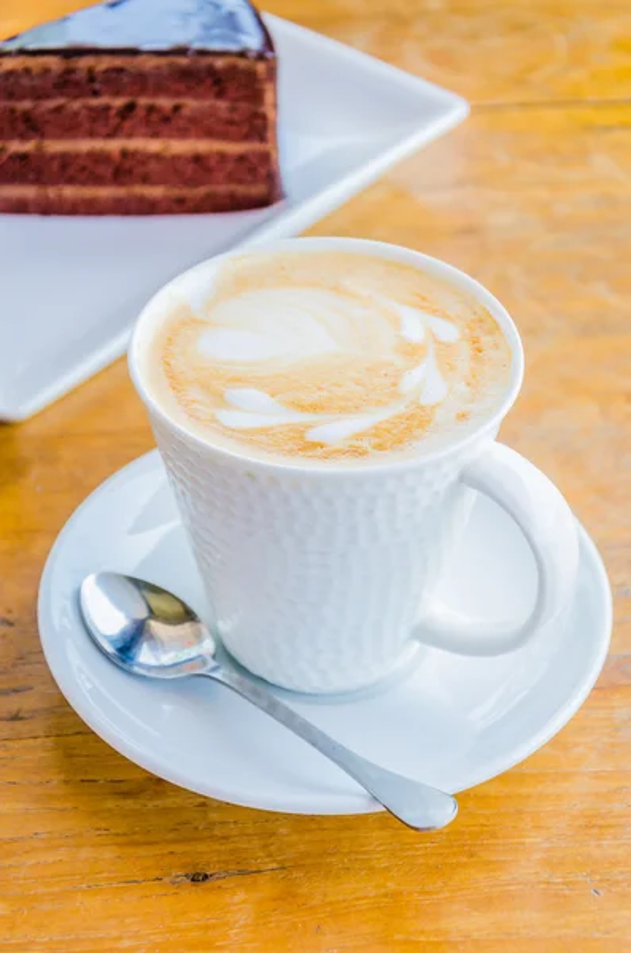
**Calculate the distance from the white ceramic cup at (352,528) to the white saucer at (383,723). I need it in mm. A rough figure will do. Digits only.**
54

**Quick one: depth of the cappuccino in mm? A rough figure will do. Digits only.**
423

**Report the depth value at the teaspoon. I need it in mm. A rough figure will do. Digits only.**
435

**I'd like to know the distance between the cappuccino at (326,358) and the teaspoon at (191,652). I need it in mm. A rough figure will do. Digits only.**
81

